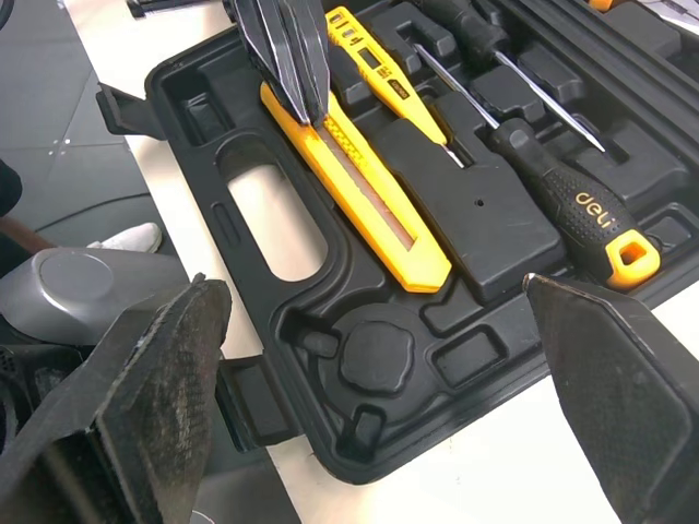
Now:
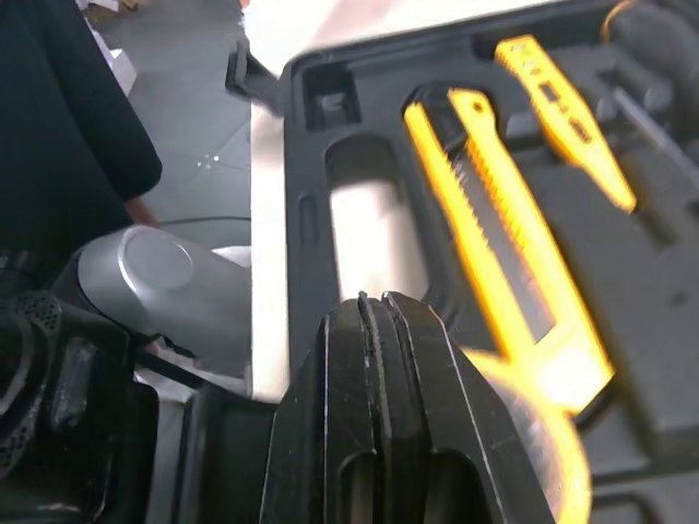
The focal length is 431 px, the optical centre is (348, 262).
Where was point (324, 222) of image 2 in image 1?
[237, 220]
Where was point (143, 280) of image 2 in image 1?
[72, 299]
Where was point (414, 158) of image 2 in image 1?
[285, 145]
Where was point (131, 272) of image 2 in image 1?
[58, 297]
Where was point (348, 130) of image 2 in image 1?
[227, 136]
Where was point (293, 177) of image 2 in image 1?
[197, 191]
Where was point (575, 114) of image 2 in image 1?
[392, 75]
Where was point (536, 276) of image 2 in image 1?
[394, 213]
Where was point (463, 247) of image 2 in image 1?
[342, 206]
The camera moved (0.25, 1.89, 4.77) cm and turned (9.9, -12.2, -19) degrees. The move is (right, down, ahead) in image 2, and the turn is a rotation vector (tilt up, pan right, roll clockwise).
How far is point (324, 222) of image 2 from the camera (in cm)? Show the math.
Match in image 1: (237, 220)
Lens distortion: small
With the camera's turn undone = (237, 220) rotated by (-9.9, 12.2, 19) degrees = (337, 276)
Shift in y = 276 - 222 = 54 px
Pixels from centre = 276 - 262 = 14 px
Depth = (focal length * move down - pixels from centre * move ahead) / shift = (431 * 1.89 - 14 * 4.77) / 54 = (814.59 - 66.78) / 54 = 747.81 / 54 = 13.8 cm
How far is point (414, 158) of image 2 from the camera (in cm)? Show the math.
Match in image 1: (285, 145)
Lens distortion: small
With the camera's turn undone = (285, 145) rotated by (-9.9, 12.2, 19) degrees = (404, 222)
Shift in y = 222 - 158 = 64 px
Pixels from centre = 222 - 262 = -40 px
Depth = (focal length * move down - pixels from centre * move ahead) / shift = (431 * 1.89 - (-40) * 4.77) / 64 = (814.59 - (-190.8)) / 64 = 1005.39 / 64 = 15.7 cm
